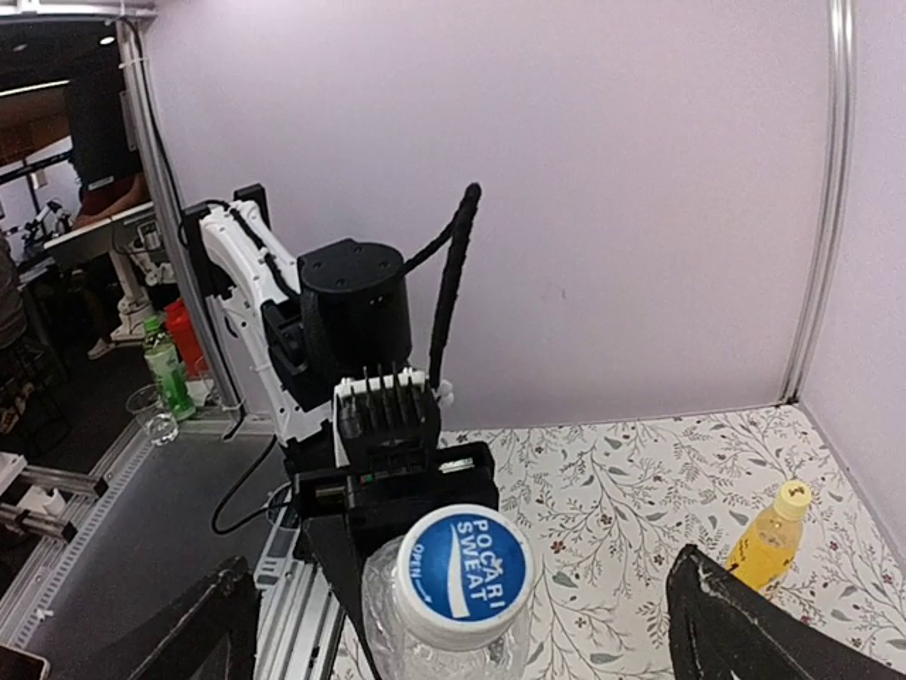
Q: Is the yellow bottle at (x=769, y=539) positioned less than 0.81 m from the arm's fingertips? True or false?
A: true
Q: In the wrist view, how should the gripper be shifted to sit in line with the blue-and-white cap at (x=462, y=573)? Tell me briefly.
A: Go 0.000 m to the right and 0.004 m up.
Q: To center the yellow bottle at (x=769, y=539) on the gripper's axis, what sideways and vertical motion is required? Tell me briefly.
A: Move 0.260 m to the right and 0.199 m down.
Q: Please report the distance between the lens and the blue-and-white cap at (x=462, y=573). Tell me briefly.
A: 0.092 m.
